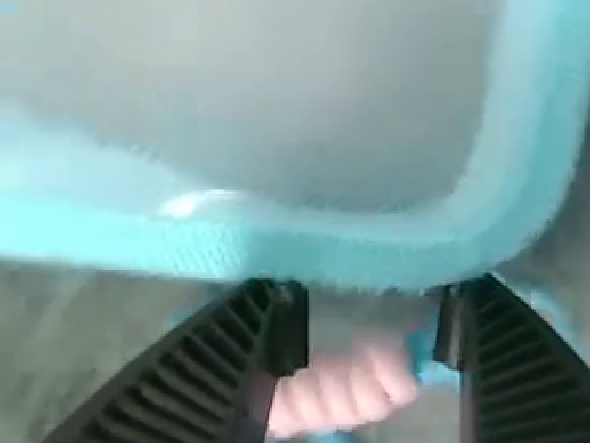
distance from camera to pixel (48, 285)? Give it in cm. 17 centimetres
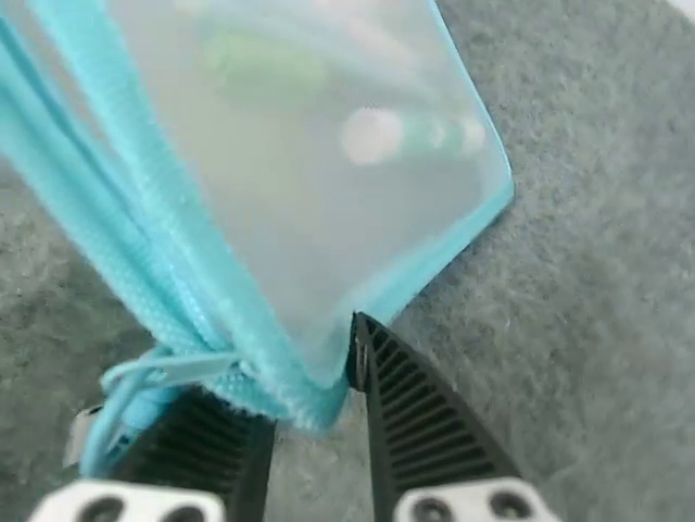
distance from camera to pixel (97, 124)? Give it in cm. 9 centimetres
